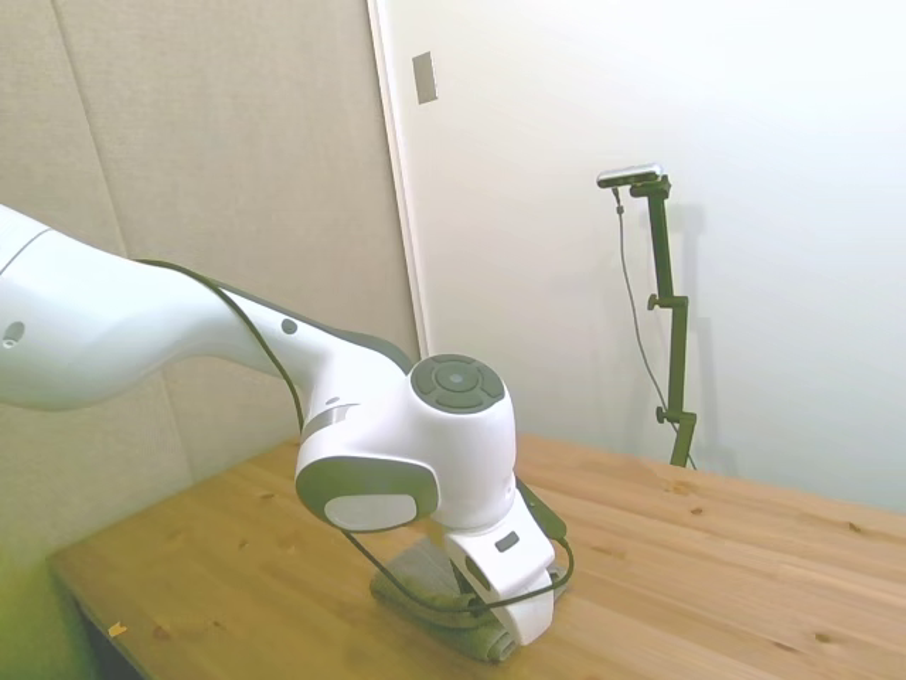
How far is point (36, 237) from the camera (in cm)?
32.7
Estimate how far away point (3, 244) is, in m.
0.31
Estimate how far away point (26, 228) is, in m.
0.33
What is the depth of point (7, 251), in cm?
31.1
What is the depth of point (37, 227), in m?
0.34
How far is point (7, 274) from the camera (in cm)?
31.5
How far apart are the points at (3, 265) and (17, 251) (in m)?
0.01
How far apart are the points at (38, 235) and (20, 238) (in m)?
0.01
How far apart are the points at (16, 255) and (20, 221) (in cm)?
2.9
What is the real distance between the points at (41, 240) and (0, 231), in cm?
2.7
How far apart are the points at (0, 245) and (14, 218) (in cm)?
2.6
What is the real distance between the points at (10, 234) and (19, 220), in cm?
1.6
